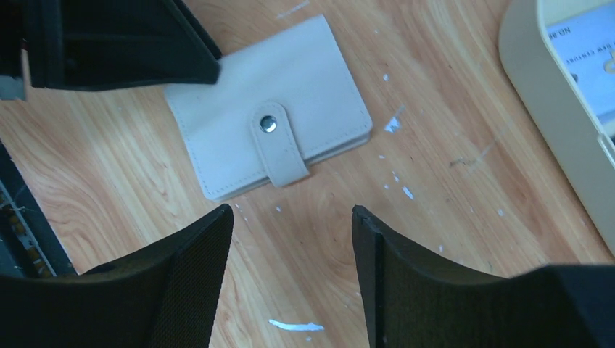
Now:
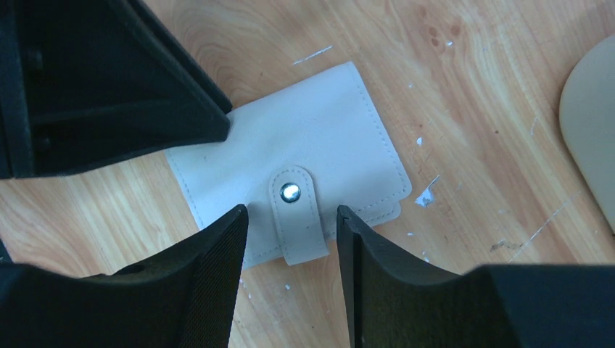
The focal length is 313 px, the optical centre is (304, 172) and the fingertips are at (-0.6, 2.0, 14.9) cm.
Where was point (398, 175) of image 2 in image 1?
[360, 113]
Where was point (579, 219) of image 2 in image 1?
[520, 135]
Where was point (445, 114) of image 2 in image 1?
[406, 53]
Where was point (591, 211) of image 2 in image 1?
[529, 128]
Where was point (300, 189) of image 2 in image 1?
[276, 120]
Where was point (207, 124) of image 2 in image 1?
[200, 65]
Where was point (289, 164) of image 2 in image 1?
[267, 100]
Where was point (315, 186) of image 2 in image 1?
[289, 117]
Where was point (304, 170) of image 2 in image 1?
[279, 104]
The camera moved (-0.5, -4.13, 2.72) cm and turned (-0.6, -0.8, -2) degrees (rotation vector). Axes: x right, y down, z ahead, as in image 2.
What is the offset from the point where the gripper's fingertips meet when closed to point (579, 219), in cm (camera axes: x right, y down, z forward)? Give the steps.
Same point in image 1: (520, 135)
Lens distortion: small
Corrected for the turn = (520, 135) rotated by (0.6, 0.8, 2) degrees = (528, 139)
Disparity in y = 139 − 219 = -80 px
Pixels from centre = 139 − 172 = -33 px
Depth = (focal length × move down − pixels from centre × move ahead) / disparity = (313 × (-4.13) − (-33) × 2.72) / (-80) = (-1292.69 − (-89.76)) / (-80) = -1202.93 / (-80) = 15.0 cm
Right of the camera ≈ 13.4 cm
Down from the camera ≈ 2.3 cm
From the fingertips = (right, down, depth) − fingertips = (13.4, 2.3, 15.0) − (-0.6, 2.0, 14.9) = (14.0, 0.3, 0.1) cm
Between the fingers? no
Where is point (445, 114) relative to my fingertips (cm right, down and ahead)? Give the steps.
Same point in image 1: (406, 53)
Lens distortion: small
Corrected for the turn = (406, 53) rotated by (0.6, 0.8, 2) degrees = (415, 52)
Disparity in y = 52 − 114 = -62 px
Pixels from centre = 52 − 172 = -120 px
Depth = (focal length × move down − pixels from centre × move ahead) / disparity = (313 × (-4.13) − (-120) × 2.72) / (-62) = (-1292.69 − (-326.4)) / (-62) = -966.29 / (-62) = 15.6 cm
Right of the camera = (x − centre x) × depth / focal length = (445 − 304) × 15.6 / 313 = 7.0 cm
Down from the camera = (y − centre y) × depth / focal length = (114 − 172) × 15.6 / 313 = -2.9 cm
From the fingertips = (right, down, depth) − fingertips = (7.0, -2.9, 15.6) − (-0.6, 2.0, 14.9) = (7.6, -4.9, 0.7) cm
Between the fingers? no
